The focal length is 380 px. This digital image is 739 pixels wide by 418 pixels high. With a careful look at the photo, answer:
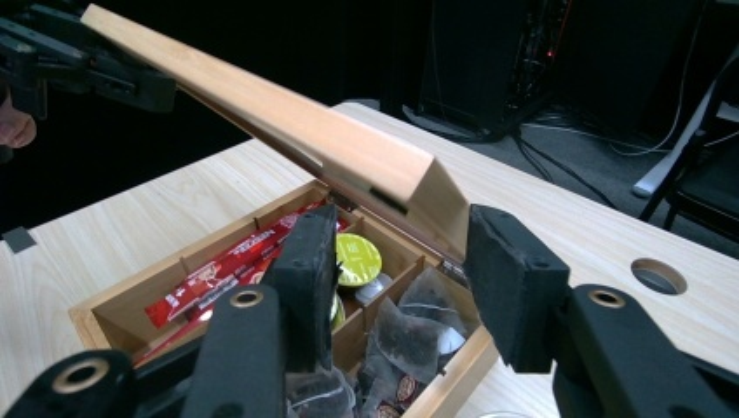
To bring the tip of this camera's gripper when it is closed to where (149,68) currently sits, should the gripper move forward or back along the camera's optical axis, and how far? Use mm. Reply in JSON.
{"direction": "forward", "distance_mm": 106}

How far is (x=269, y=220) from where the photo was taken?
352mm

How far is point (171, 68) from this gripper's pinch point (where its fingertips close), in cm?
12.0

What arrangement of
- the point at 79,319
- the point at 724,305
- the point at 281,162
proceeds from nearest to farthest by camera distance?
the point at 79,319 < the point at 724,305 < the point at 281,162

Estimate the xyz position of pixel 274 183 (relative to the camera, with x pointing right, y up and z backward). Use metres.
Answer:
(-0.127, 0.033, -0.513)

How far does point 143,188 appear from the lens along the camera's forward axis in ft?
1.646

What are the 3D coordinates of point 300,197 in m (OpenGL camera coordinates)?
(-0.067, 0.011, -0.371)

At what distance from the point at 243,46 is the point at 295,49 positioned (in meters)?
0.207

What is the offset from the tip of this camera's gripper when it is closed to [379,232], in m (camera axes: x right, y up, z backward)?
(0.000, -0.015, -0.221)

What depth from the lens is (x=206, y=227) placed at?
444mm

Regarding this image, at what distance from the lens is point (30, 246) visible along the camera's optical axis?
418mm

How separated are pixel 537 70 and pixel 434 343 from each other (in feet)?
6.571

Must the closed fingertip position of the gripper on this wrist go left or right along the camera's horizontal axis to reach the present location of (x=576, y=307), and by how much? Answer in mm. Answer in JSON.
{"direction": "right", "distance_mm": 26}

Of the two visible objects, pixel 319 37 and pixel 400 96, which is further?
pixel 400 96

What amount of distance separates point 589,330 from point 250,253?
10.93 inches

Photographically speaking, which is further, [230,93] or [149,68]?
[149,68]

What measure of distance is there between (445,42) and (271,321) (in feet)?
6.190

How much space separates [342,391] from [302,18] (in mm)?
1326

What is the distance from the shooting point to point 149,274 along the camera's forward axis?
11.45 inches

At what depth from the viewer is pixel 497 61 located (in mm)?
1638

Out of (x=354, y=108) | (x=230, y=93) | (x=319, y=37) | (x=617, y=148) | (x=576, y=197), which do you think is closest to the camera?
(x=230, y=93)

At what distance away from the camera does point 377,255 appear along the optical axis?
1.033 ft

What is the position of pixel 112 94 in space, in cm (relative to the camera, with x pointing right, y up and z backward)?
(-14.7, 6.5, -21.5)

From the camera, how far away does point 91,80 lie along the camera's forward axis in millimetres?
207

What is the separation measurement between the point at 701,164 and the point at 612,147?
3.310 ft

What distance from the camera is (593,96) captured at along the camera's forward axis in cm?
178.1
